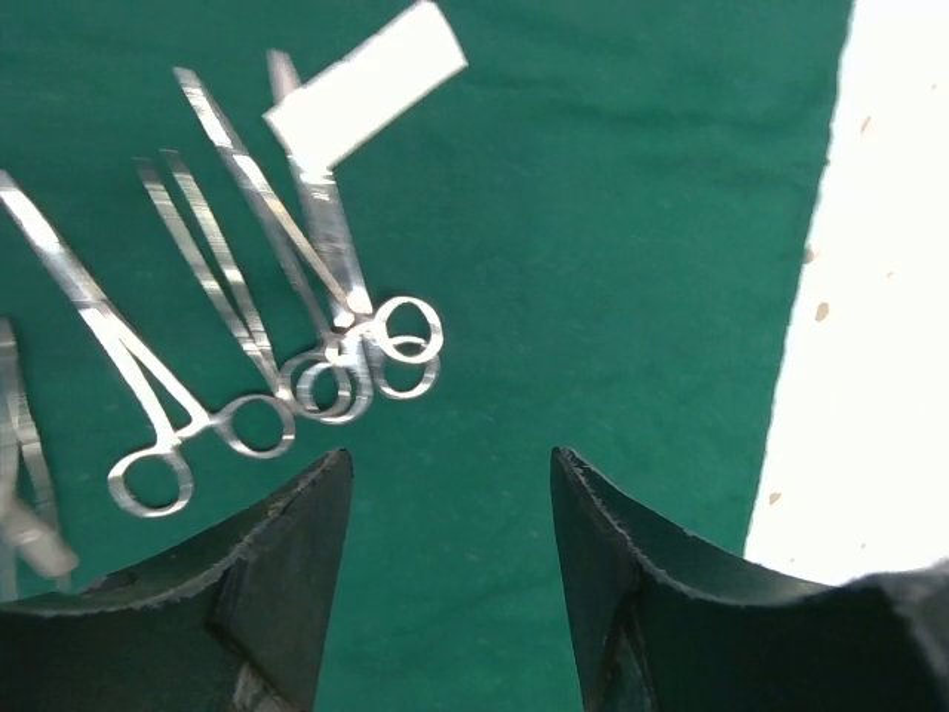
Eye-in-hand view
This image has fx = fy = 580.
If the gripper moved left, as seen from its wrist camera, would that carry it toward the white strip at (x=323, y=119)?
yes
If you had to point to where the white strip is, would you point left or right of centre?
left
